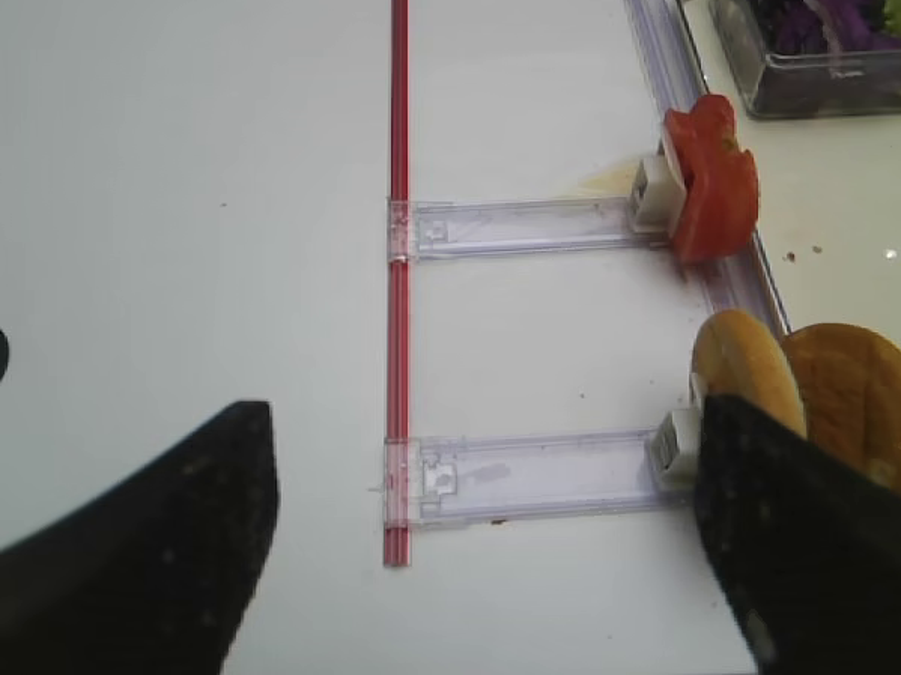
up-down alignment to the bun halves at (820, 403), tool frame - 8.0 cm down
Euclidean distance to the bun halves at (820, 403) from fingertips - 21.2 cm
